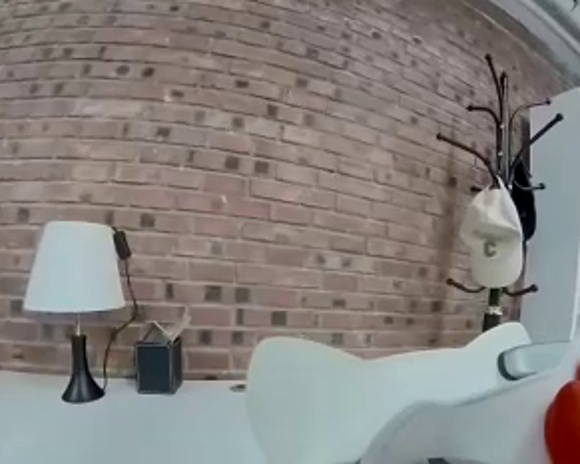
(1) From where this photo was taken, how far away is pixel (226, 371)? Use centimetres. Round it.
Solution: 82 cm
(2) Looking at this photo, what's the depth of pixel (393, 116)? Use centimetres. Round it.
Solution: 101 cm
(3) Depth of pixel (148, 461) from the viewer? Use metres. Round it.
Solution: 0.40 m
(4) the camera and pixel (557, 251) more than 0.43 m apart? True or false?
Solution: true
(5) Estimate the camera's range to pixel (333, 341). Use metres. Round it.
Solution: 0.88 m
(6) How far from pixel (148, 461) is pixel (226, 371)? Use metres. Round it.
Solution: 0.42 m
